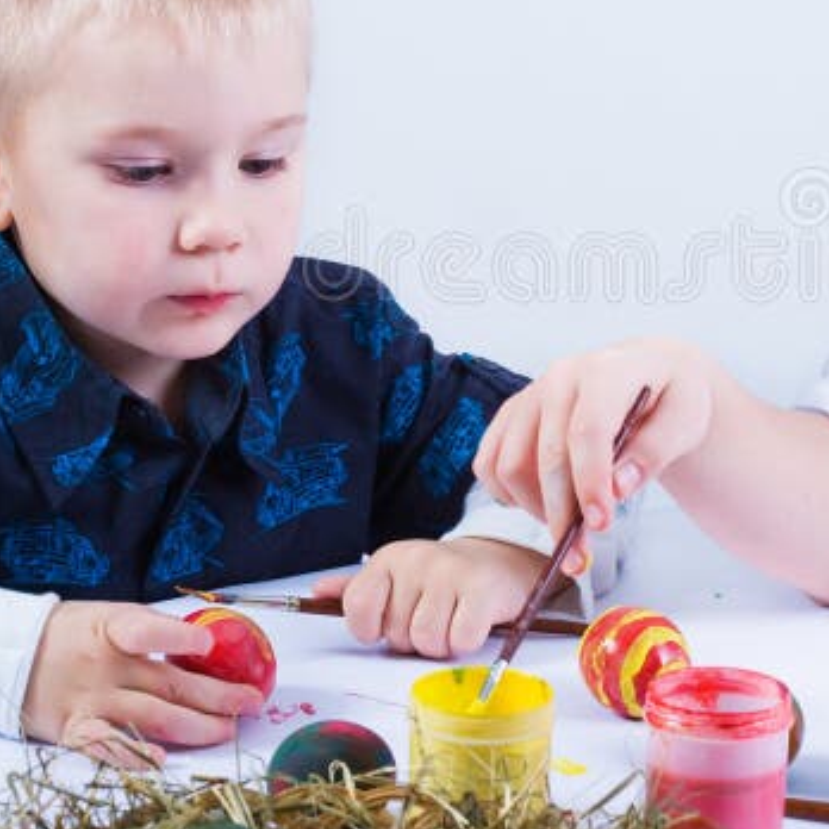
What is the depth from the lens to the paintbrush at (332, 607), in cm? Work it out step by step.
Edges: (188, 596), (587, 628)
Physical span across the line of sight ~ 12.5 cm
Span in the image = sqrt((587 - 188)**2 + (628 - 596)**2) = 400 px
Focal length ~ 5170 px
Depth = focal length * physical span / span in the image = 5170 * 12.5 / 400 = 161.6 cm
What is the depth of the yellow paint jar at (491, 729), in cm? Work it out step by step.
Edges: (407, 733), (553, 733)
Physical span across the line of sight ~ 4.0 cm
Span in the image = 553 - 407 = 146 px
Depth = focal length * physical span / span in the image = 5170 * 4.0 / 146 = 141.6 cm
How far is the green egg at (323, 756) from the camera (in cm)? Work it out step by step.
Edges: (266, 768), (394, 756)
Physical span across the line of sight ~ 3.5 cm
Span in the image = sqrt((394 - 266)**2 + (768 - 756)**2) = 129 px
Depth = focal length * physical span / span in the image = 5170 * 3.5 / 129 = 140.3 cm
